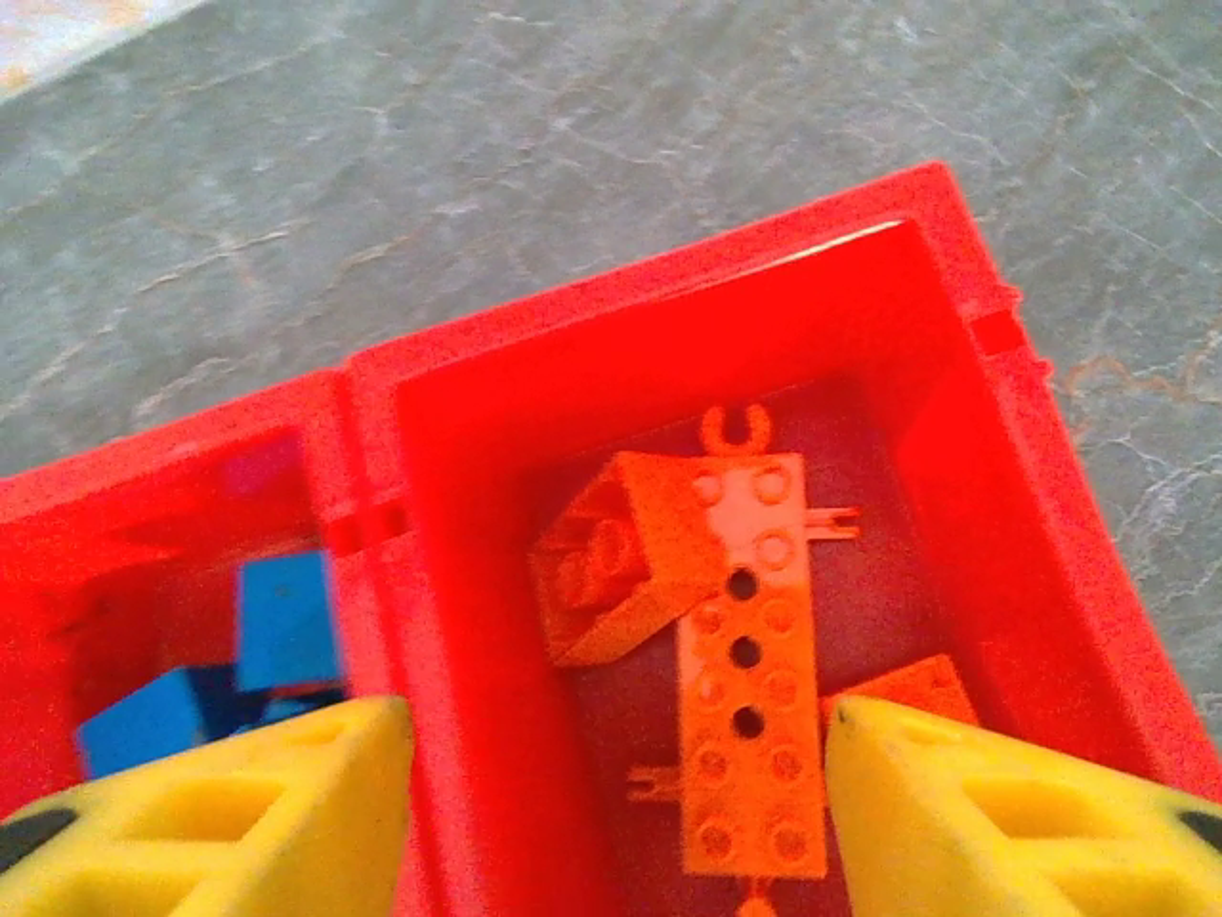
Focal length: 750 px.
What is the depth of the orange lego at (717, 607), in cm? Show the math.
Actual span ≈ 8.6 cm
Endpoints: (632, 454), (822, 796)
Apparent span = √((822 − 632)² + (796 − 454)²) = 391 px
Distance = focal length × actual span / apparent span = 750 × 8.6 / 391 = 16.5 cm
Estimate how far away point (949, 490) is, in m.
0.157
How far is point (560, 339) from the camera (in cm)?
14.1
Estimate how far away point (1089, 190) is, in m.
0.206
